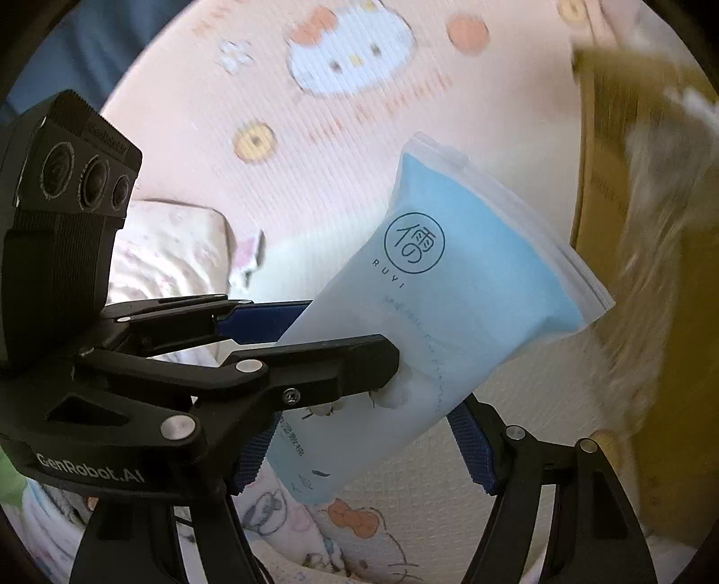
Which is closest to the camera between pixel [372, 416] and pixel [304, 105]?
Pixel [372, 416].
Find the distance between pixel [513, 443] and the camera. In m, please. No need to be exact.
0.07 m.
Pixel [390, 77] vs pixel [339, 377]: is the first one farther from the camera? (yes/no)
Yes.
